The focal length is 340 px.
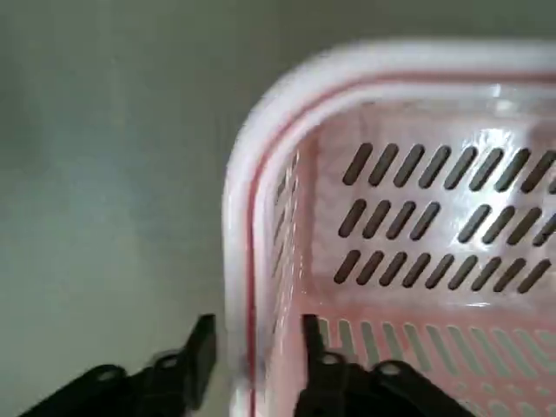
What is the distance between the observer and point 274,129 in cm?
9.5

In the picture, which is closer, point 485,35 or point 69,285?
point 485,35

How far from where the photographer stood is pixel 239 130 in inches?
9.38

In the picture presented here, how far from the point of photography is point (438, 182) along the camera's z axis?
0.241 meters

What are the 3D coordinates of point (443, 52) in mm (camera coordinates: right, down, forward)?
(42, -40, 85)

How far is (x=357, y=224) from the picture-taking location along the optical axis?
254mm

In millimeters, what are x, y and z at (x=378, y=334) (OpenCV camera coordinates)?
(73, 92, 248)

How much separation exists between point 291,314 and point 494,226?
0.165 m

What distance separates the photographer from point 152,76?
230 mm

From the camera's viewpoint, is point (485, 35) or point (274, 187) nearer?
point (274, 187)

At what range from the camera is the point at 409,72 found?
8.8 cm

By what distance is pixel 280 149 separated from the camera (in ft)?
0.322

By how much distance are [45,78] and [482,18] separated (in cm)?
29.3

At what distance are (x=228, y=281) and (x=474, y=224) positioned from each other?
21.3cm

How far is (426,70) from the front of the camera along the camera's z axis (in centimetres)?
8.8

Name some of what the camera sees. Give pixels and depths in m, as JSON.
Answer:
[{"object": "small pink basket", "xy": [407, 190], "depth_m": 0.244}]

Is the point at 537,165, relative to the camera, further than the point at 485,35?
Yes

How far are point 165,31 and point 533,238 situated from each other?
301mm
